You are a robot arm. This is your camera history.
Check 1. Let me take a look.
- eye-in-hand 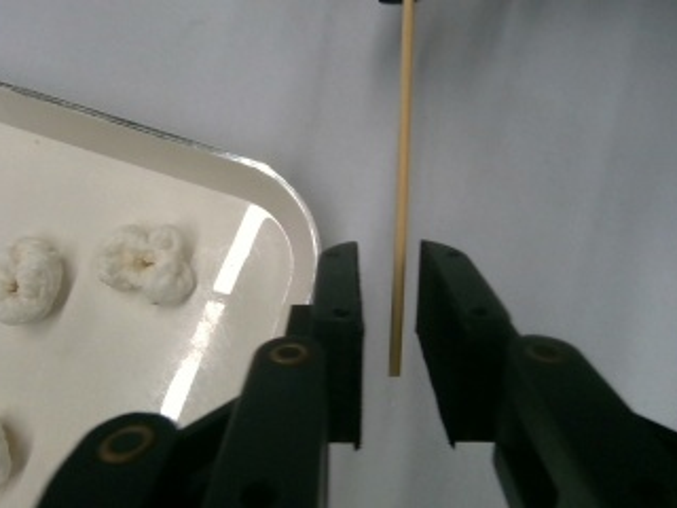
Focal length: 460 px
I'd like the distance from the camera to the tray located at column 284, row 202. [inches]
5.3 inches
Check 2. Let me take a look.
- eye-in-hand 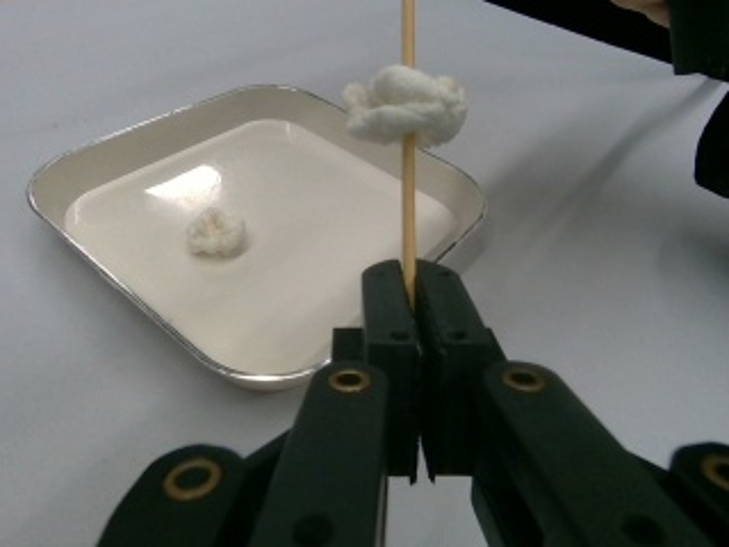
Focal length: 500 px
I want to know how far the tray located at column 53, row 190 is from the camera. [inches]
7.8 inches
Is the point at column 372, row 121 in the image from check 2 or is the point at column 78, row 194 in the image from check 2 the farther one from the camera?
The point at column 78, row 194 in the image from check 2
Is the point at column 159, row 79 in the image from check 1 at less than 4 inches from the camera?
No
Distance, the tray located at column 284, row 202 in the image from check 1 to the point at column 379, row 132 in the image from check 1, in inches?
1.7 inches
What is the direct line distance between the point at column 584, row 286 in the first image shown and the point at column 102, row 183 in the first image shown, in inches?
6.2 inches
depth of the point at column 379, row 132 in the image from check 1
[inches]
6.0 inches
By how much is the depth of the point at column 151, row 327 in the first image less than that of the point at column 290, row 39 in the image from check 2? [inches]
9.0 inches
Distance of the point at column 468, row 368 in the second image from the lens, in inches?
3.1 inches
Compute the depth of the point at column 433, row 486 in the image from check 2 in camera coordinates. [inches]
5.8 inches
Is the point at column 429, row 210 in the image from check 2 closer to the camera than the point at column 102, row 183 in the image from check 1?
No
